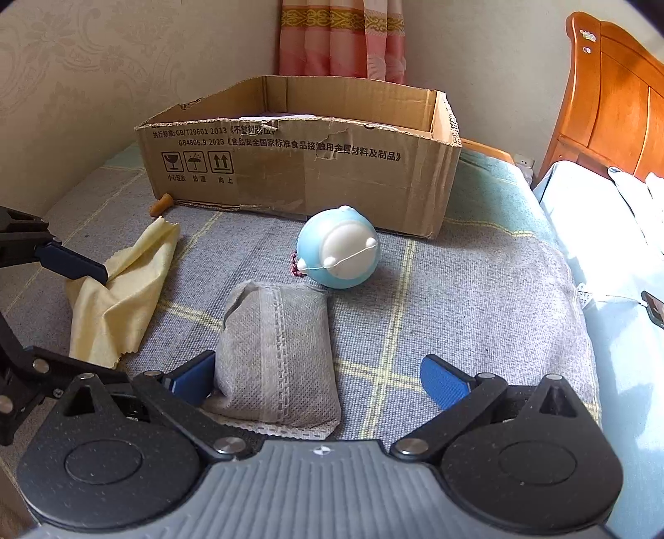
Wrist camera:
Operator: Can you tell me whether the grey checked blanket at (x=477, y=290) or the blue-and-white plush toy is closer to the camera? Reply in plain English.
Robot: The grey checked blanket and the blue-and-white plush toy differ in depth, and the closer of them is the blue-and-white plush toy.
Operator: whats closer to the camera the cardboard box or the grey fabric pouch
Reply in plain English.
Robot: Of the two, the cardboard box and the grey fabric pouch, the one nearest the camera is the grey fabric pouch.
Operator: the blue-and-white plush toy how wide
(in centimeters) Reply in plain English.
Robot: Side to side, the width of the blue-and-white plush toy is about 4.7 centimeters.
